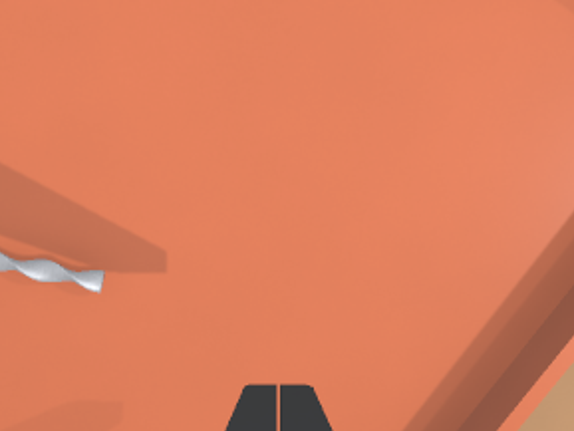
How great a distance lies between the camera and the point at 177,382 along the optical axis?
0.176m

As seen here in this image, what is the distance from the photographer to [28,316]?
170mm

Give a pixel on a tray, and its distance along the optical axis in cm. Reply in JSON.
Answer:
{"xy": [165, 118], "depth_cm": 15.9}

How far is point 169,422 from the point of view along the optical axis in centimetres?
17.8

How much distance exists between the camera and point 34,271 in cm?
16.4

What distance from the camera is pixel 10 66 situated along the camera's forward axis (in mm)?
155

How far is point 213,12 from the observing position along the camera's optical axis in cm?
15.3

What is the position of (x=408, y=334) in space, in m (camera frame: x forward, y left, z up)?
(0.174, -0.026, -0.026)

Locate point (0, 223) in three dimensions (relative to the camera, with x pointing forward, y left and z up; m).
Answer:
(0.164, 0.059, -0.002)

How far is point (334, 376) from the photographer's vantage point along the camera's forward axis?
176mm

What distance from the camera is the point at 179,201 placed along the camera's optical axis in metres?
0.164
